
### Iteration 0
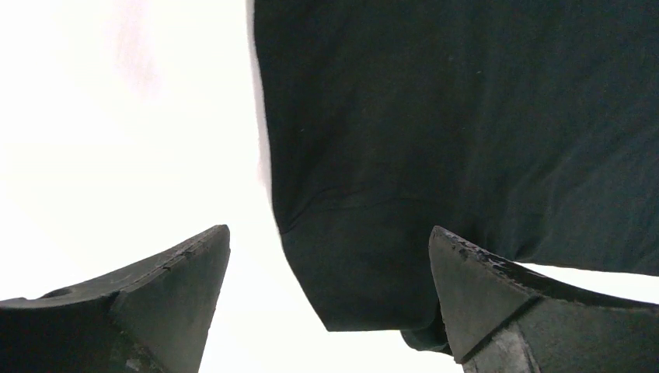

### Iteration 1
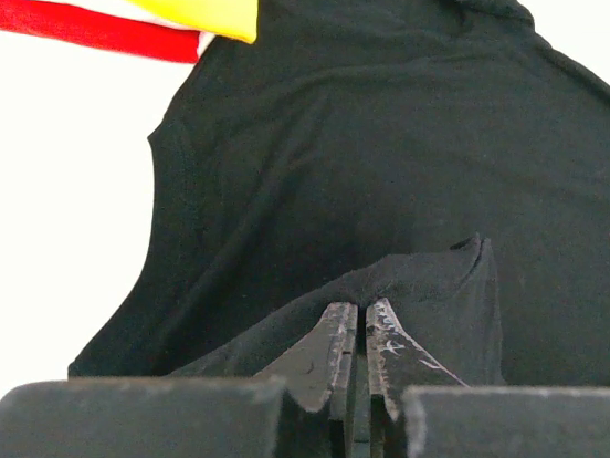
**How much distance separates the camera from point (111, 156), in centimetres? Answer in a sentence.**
Its depth is about 32.0 cm.

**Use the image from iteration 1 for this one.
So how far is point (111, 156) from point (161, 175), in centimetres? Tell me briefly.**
Approximately 3.3 cm.

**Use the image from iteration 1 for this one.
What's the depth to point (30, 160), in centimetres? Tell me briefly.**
Depth: 31.2 cm.

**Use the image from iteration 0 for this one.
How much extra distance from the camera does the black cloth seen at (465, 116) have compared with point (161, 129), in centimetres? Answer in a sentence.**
The black cloth seen at (465, 116) is farther by 6.9 cm.

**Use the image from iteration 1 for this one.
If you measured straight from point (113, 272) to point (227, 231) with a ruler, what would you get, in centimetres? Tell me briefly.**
Straight line: 7.1 cm.

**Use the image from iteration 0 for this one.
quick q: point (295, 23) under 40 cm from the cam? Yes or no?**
Yes.

